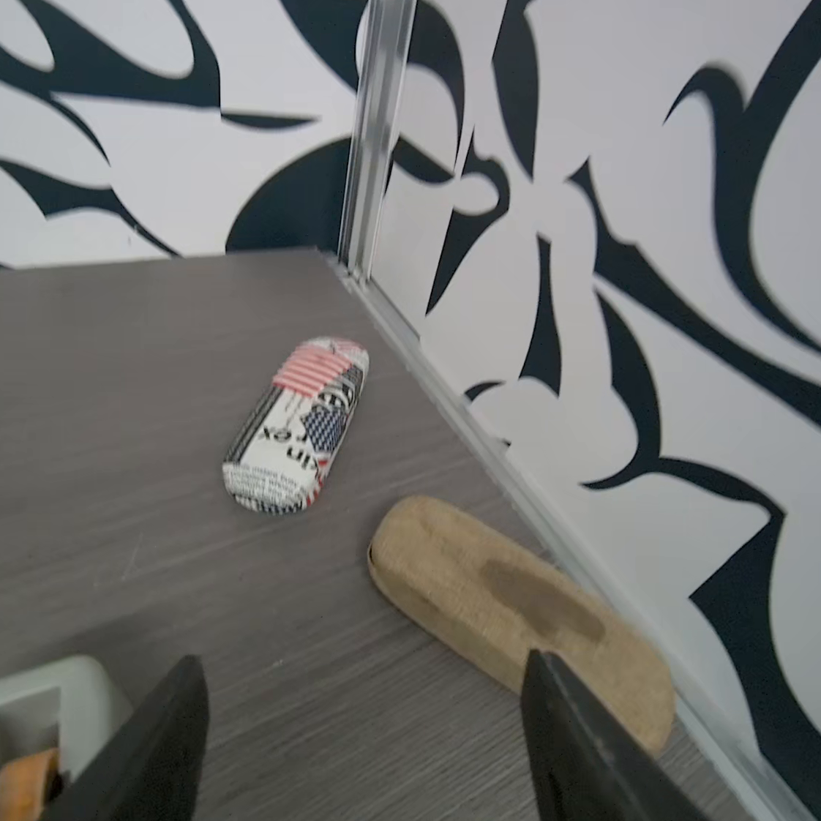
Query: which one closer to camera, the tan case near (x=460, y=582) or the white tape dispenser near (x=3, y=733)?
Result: the white tape dispenser
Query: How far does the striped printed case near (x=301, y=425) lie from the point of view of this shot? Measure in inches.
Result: about 12.2 inches
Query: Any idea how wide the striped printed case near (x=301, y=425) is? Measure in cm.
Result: about 6.0 centimeters
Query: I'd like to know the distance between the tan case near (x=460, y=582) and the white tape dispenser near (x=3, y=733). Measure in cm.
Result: about 19.3 centimeters
